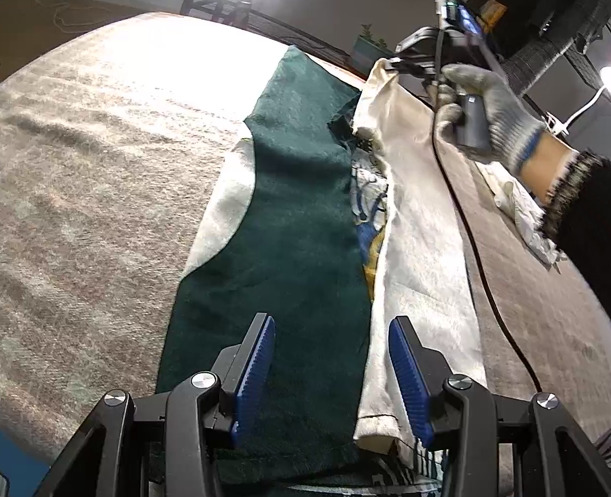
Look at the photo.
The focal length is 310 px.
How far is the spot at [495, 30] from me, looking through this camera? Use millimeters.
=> around 626 millimeters
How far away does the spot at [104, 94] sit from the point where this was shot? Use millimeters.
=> around 236 millimeters
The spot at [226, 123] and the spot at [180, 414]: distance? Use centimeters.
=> around 27.0 centimeters
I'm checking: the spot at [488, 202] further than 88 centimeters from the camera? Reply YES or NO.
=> NO
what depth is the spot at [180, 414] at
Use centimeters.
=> around 6.4 centimeters
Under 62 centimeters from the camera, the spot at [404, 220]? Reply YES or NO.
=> YES
